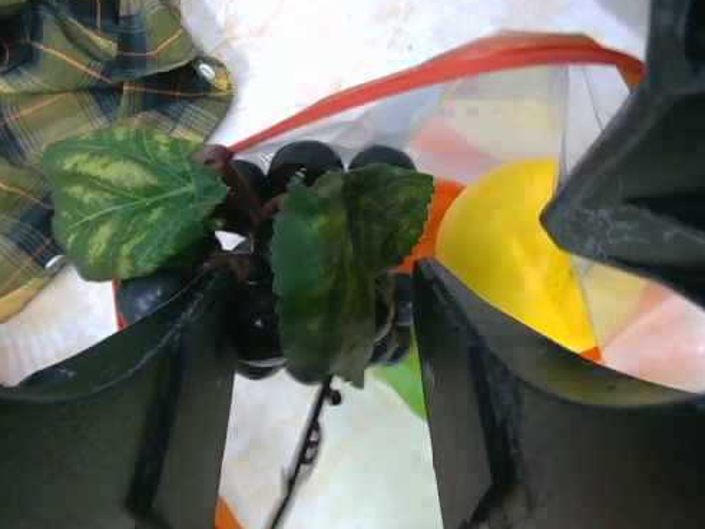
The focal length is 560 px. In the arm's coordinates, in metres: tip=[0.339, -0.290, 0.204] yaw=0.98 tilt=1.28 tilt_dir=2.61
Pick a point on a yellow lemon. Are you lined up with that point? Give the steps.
Yellow lemon: at (495, 247)
Where the gripper would land if lowered vertically: (329, 270)
Offset right in the image: about 0.049 m
Offset up in the image: about 0.023 m
Image right, in the arm's axes = (cos(yaw), sin(yaw)) = (cos(0.98), sin(0.98)) = (0.557, 0.830)
Image up, in the arm's axes = (-sin(yaw), cos(yaw)) = (-0.830, 0.557)
Move = offset right * image right + offset up * image up = 0.049 * (0.557, 0.830) + 0.023 * (-0.830, 0.557) = (0.008, 0.053) m
Goal = tip + move = (0.339, -0.290) + (0.008, 0.053) = (0.347, -0.237) m
Length of the move = sqrt(0.008^2 + 0.053^2) = 0.054 m
Lined up (within 0.02 m)? 0.054 >= 0.02, so no
